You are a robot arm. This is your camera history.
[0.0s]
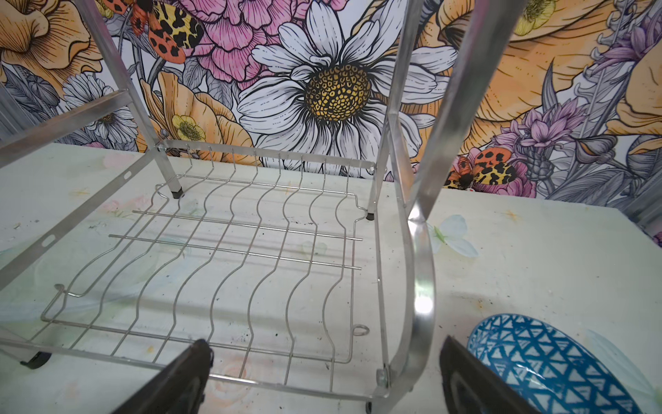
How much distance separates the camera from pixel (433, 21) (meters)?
0.297

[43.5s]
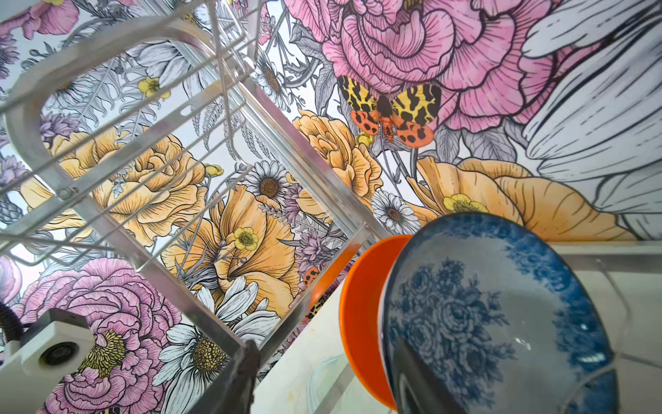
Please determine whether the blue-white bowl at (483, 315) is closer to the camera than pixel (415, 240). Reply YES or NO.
NO

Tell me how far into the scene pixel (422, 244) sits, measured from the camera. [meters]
0.125

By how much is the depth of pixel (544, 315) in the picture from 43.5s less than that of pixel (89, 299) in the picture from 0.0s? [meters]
0.123

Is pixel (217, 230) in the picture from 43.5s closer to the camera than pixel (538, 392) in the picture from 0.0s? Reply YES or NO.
NO

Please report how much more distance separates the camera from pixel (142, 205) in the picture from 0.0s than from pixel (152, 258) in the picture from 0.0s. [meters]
0.066

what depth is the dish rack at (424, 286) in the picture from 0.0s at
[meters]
0.118

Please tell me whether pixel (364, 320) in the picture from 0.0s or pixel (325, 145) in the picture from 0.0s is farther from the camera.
pixel (325, 145) in the picture from 0.0s

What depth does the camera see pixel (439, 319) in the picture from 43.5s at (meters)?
0.152

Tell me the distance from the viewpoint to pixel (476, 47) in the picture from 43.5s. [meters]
0.193

